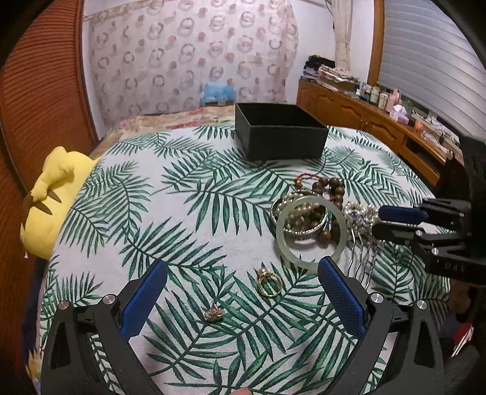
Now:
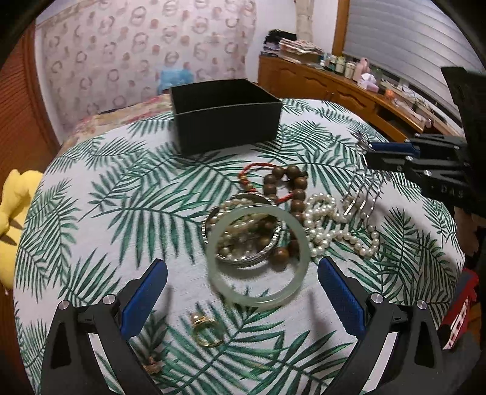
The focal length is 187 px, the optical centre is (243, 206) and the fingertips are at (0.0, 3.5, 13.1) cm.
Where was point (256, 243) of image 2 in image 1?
[308, 225]
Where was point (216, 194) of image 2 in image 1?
[277, 191]
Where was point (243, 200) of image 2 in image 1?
[301, 194]
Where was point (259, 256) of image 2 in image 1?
[312, 232]
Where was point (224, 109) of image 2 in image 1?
[285, 129]
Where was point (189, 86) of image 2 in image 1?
[252, 104]
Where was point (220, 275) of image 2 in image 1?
[284, 242]
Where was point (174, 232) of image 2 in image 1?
[245, 212]
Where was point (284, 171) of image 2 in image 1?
[328, 181]
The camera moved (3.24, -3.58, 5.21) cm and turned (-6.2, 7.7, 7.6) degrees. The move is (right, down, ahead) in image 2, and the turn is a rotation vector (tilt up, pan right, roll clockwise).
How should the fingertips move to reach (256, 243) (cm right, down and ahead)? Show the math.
Same point in image 1: (308, 225)
Lens distortion: small
Without the rotation = (308, 225) rotated by (6.2, -7.7, -7.6) degrees = (281, 198)
Disparity in y = 198 - 243 = -45 px
Pixels from centre = 198 - 206 = -8 px
Depth = (focal length · move down - pixels from centre · move ahead) / disparity = (187 · (-3.58) - (-8) · 5.21) / (-45) = (-669.46 - (-41.68)) / (-45) = -627.78 / (-45) = 14.0 cm
Right of the camera = (x - centre x) · depth / focal length = (256 - 243) · 14.0 / 187 = 1.0 cm
Down from the camera = (y - centre y) · depth / focal length = (243 - 206) · 14.0 / 187 = 2.8 cm
From the fingertips = (right, down, depth) - fingertips = (1.0, 2.8, 14.0) - (0.0, 3.5, 13.1) = (1.0, -0.7, 0.9) cm
Is that point where the fingertips would close? maybe
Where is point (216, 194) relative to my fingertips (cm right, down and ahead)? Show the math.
Same point in image 1: (277, 191)
Lens distortion: small
Without the rotation = (277, 191) rotated by (6.2, -7.7, -7.6) degrees = (248, 168)
Disparity in x = 248 - 216 = 32 px
Pixels from centre = 248 - 243 = 5 px
Depth = (focal length · move right - pixels from centre · move ahead) / disparity = (187 · 3.24 - 5 · 5.21) / 32 = (605.88 - 26.05) / 32 = 579.83 / 32 = 18.1 cm
Right of the camera = (x - centre x) · depth / focal length = (216 - 243) · 18.1 / 187 = -2.6 cm
Down from the camera = (y - centre y) · depth / focal length = (194 - 206) · 18.1 / 187 = -1.2 cm
From the fingertips = (right, down, depth) - fingertips = (-2.6, -1.2, 18.1) - (0.0, 3.5, 13.1) = (-2.6, -4.7, 5.0) cm
Is that point where the fingertips would close? no
